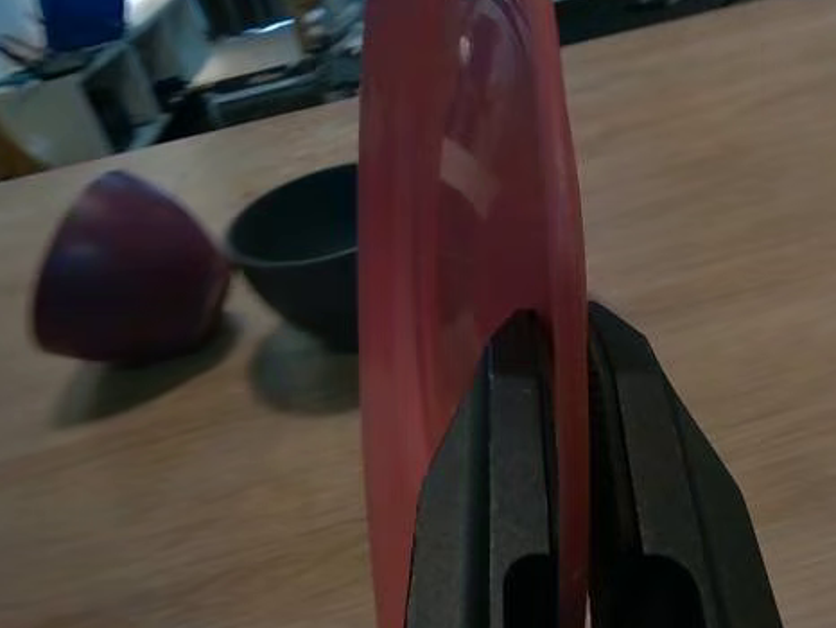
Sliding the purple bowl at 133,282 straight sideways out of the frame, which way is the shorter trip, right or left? Left
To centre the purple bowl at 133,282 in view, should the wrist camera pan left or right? Left
